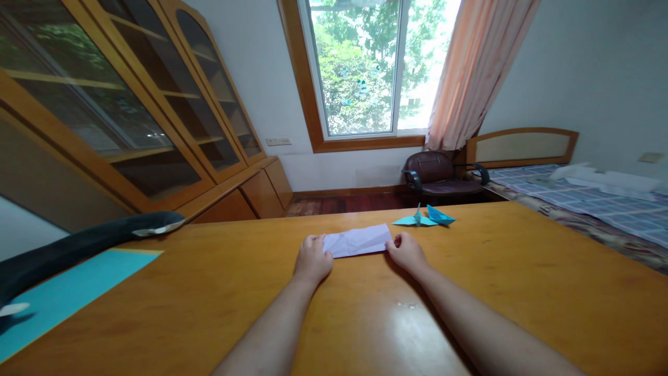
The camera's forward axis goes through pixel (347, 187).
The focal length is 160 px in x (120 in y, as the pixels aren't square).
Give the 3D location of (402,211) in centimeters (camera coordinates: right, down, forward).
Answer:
(20.8, 12.1, 62.0)

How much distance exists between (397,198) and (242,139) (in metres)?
1.771

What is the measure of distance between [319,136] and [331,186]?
77.5cm

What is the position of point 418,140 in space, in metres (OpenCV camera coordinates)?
(0.728, -0.639, 1.666)

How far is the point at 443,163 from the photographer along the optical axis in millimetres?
1658

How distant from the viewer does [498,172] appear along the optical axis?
158.0 centimetres

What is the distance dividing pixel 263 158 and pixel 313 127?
638 mm

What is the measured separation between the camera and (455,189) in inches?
52.48

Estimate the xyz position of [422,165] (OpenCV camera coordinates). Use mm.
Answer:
(757, -293, 1648)

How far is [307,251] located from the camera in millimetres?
389

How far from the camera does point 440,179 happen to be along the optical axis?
1.816 metres

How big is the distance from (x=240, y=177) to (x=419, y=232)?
3.910 ft

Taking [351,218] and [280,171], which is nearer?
[351,218]

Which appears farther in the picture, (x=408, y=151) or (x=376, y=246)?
(x=408, y=151)

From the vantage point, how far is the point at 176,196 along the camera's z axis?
2.646 feet

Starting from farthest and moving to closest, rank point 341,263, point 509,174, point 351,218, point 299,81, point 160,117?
1. point 509,174
2. point 299,81
3. point 160,117
4. point 351,218
5. point 341,263

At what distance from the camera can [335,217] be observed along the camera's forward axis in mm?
625

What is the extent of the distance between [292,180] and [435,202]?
1.580 meters

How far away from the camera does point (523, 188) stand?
4.081 feet

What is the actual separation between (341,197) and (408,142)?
107.9 centimetres

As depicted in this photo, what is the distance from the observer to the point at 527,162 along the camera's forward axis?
1781 mm

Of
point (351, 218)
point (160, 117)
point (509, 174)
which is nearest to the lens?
point (351, 218)

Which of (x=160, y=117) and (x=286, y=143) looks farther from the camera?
(x=286, y=143)
